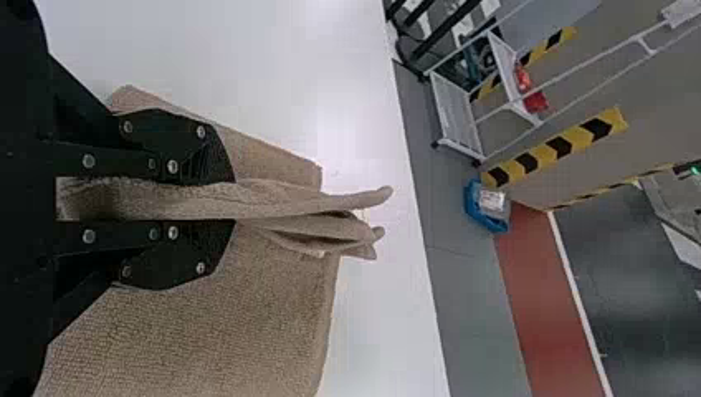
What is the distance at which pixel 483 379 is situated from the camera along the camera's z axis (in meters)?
1.568

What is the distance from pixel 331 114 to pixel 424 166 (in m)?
1.580

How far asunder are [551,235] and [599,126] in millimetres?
1068

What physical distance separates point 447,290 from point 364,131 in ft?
4.506

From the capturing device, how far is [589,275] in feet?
9.067

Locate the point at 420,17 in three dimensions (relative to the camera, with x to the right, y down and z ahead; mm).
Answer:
(475, -1317, 2620)

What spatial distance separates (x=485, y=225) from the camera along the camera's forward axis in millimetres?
2057

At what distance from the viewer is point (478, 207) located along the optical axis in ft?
6.636

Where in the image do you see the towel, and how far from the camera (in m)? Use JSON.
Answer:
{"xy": [224, 331], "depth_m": 0.231}

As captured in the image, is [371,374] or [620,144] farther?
[620,144]

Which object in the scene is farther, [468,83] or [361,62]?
[468,83]

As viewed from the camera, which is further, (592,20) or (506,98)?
(506,98)

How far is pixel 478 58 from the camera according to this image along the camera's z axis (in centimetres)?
253.1

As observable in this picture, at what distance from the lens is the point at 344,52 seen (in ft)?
1.616

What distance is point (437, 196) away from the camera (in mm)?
1908

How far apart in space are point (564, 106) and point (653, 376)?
235.8 centimetres

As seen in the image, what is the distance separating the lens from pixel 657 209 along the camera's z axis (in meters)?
5.245

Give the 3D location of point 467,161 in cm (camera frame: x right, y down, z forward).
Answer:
(70.2, -22.5, 226.6)
